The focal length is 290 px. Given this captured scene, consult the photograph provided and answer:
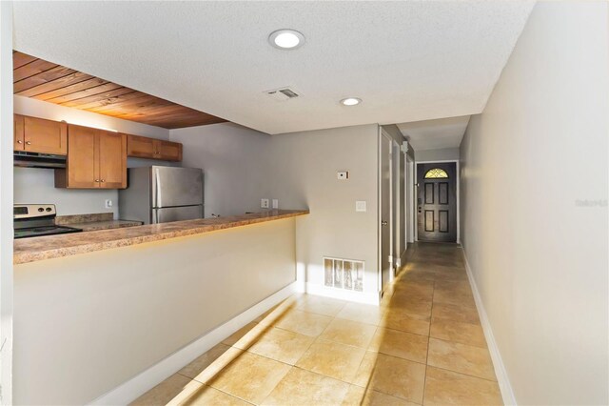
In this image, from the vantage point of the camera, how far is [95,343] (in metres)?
1.63

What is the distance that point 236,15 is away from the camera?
131cm

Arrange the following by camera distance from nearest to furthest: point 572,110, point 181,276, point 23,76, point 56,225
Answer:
point 572,110
point 181,276
point 23,76
point 56,225

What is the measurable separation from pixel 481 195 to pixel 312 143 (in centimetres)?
197

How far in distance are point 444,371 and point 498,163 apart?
1.55 metres

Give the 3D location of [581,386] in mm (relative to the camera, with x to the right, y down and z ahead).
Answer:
(817, 540, 847)

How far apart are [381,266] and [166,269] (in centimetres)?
242

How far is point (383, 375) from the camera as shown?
6.75 feet

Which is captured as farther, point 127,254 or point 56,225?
point 56,225

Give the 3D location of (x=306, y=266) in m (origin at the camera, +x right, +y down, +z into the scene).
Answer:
(0.03, 0.83, 3.76)

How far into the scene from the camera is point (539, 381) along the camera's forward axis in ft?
3.97

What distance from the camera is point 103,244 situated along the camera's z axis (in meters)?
1.47

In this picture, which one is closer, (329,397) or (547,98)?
(547,98)

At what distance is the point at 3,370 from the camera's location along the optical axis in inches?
41.5

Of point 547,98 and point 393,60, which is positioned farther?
point 393,60

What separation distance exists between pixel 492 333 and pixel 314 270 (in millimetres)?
1989

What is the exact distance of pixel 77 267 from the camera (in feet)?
5.04

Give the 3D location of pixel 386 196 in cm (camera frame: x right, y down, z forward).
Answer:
(112, -8, 392)

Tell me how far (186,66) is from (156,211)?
2.67 m

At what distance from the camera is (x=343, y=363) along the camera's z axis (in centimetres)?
221

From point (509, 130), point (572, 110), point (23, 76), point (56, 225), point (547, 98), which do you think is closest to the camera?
point (572, 110)

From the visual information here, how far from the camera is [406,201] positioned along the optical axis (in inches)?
261

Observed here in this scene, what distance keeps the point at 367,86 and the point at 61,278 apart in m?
2.24
